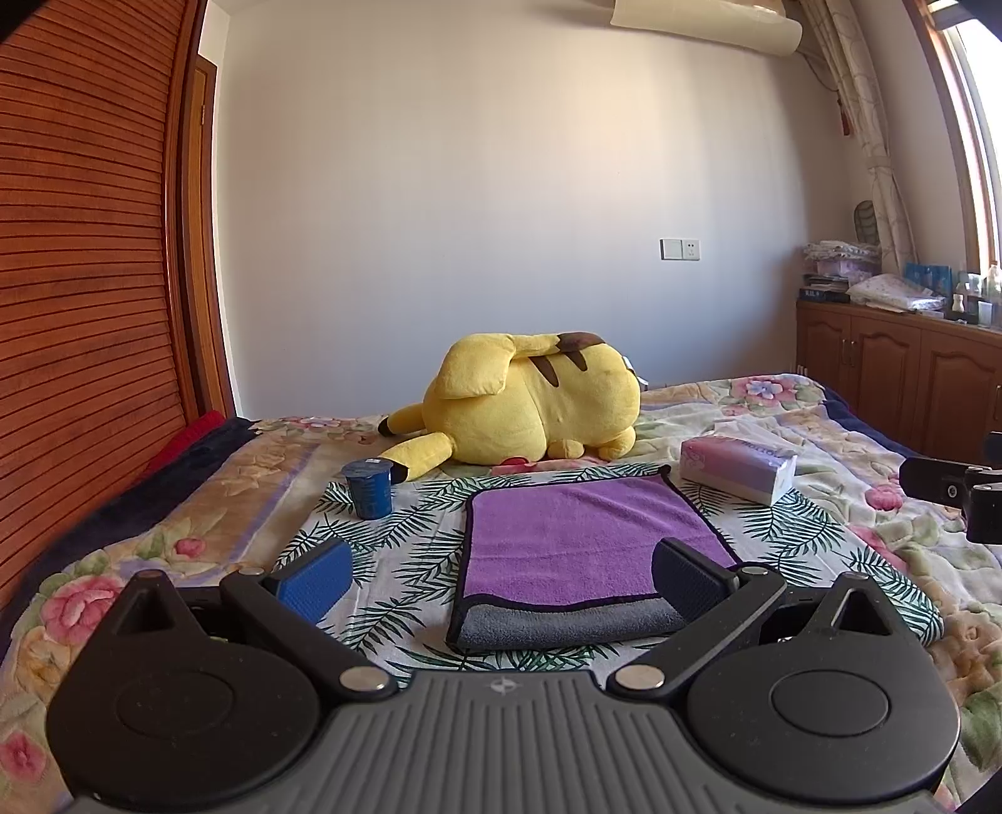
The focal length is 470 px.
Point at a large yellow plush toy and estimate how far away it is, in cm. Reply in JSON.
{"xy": [506, 397], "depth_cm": 75.2}
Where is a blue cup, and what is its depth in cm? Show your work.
Position in the image: (367, 476)
Edges: (367, 458), (367, 519)
Size in the image = 519 - 458 = 61 px
Physical size ≈ 7.8 cm
Depth = focal length × physical size / size in the image = 470 × 7.8 / 61 = 60.1 cm
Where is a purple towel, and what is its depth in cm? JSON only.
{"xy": [555, 569], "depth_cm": 44.1}
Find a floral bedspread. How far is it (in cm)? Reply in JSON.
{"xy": [266, 498], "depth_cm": 62.9}
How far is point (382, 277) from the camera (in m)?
1.654
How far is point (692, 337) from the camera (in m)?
1.743
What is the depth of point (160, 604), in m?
0.072
